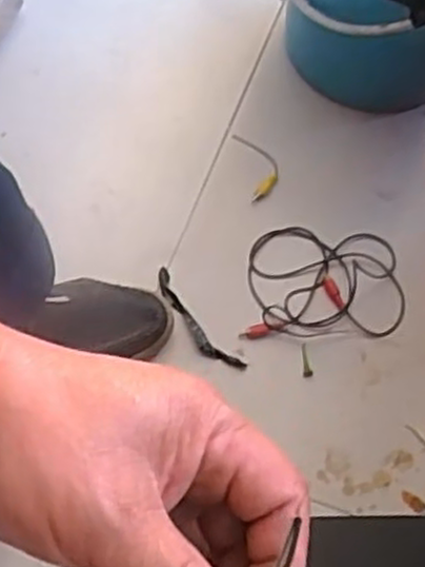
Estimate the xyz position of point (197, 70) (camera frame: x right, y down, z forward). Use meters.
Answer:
(-0.018, -0.254, 0.921)

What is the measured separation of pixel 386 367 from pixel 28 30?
56.7 centimetres

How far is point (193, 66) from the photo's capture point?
0.924 metres

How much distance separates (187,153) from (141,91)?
10.2 cm

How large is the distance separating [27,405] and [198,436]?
0.054 meters

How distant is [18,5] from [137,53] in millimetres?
157

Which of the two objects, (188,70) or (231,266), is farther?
(188,70)

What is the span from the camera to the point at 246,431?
254 mm

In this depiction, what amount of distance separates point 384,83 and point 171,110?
0.798 ft

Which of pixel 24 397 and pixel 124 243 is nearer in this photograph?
pixel 24 397

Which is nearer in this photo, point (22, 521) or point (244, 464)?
point (22, 521)

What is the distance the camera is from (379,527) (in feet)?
1.980

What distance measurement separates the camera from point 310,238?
32.67 inches

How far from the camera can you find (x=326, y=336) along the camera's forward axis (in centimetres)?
78.8

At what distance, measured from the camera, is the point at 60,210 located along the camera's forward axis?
0.837m

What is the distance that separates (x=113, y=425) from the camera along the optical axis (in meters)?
0.233

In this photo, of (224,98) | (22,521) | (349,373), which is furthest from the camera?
(224,98)

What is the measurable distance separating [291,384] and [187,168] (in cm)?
26.7

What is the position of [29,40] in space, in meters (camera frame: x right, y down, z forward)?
(-0.218, -0.289, 0.915)

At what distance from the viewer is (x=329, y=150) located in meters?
0.890

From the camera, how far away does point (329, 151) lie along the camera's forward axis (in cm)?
89.0

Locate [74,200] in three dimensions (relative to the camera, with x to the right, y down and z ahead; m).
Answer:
(-0.151, -0.090, 0.843)

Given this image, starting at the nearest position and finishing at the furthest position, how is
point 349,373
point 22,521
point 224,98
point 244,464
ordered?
point 22,521 < point 244,464 < point 349,373 < point 224,98
